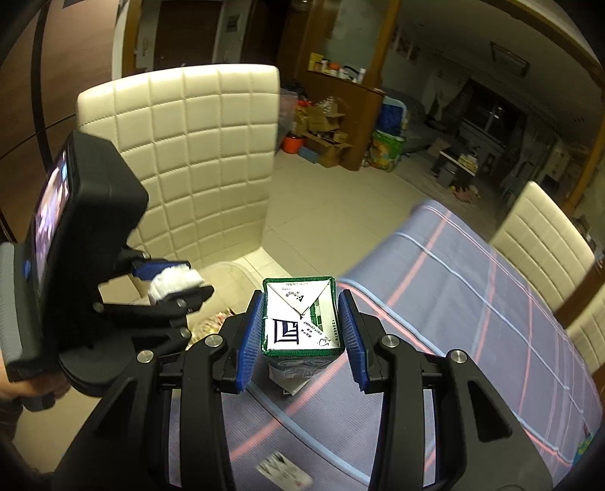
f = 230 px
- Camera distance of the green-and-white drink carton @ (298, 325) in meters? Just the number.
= 0.106
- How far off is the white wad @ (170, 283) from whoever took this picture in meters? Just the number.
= 0.160
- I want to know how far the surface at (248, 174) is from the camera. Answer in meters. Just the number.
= 0.483
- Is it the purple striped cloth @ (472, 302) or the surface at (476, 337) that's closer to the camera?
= surface at (476, 337)
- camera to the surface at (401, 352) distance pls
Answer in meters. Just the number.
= 0.069
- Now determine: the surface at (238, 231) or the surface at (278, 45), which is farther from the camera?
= surface at (278, 45)
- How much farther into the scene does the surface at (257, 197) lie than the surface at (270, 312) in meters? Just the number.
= 0.432
